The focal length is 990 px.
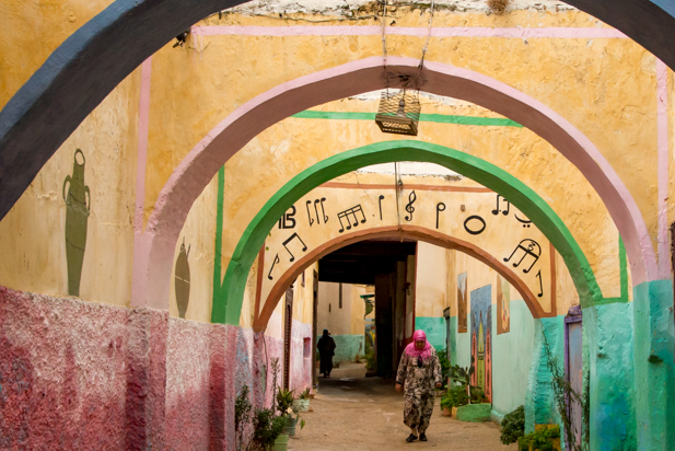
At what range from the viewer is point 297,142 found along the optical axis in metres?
9.52

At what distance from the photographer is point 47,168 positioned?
15.9 feet

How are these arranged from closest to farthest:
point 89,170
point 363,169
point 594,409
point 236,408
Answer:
point 89,170
point 594,409
point 236,408
point 363,169

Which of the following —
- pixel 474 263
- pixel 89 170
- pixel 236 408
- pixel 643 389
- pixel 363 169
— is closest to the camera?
pixel 89 170

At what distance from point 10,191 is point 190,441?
487cm

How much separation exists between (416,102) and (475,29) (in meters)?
1.11

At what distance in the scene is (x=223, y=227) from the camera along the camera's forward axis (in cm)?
944

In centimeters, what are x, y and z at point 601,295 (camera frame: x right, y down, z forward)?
(234, 62, 861)

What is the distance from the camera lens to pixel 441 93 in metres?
7.95

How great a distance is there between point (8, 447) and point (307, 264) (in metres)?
8.34

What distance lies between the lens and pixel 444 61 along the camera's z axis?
7.48m

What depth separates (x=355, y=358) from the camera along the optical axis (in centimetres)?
3990

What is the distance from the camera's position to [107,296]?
5954mm

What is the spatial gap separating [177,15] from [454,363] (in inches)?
760

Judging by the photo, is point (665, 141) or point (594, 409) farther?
point (594, 409)

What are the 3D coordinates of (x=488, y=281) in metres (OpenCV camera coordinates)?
(2.84, 1.06, 18.35)

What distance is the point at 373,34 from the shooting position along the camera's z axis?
7461 mm

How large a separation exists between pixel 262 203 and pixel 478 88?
282 cm

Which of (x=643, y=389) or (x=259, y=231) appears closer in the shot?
(x=643, y=389)

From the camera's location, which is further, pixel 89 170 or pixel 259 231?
pixel 259 231

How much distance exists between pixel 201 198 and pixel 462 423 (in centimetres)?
993

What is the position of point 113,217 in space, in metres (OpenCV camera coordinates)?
(-1.36, -0.05, 6.16)

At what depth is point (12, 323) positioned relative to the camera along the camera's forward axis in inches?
165
